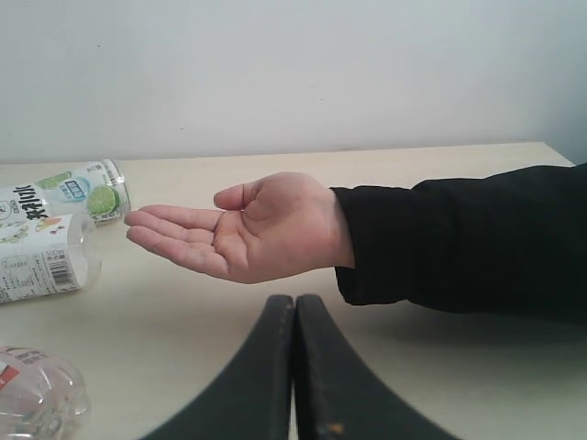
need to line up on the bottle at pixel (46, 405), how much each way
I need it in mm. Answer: left by 175 / down by 175
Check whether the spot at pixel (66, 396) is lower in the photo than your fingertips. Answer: yes
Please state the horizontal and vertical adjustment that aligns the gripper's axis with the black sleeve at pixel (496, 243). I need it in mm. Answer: right by 124 / down by 46
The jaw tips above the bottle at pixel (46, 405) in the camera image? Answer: yes
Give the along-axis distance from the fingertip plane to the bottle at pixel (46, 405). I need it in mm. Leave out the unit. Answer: 155
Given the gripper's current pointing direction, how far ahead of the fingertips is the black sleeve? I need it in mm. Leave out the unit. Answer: 149
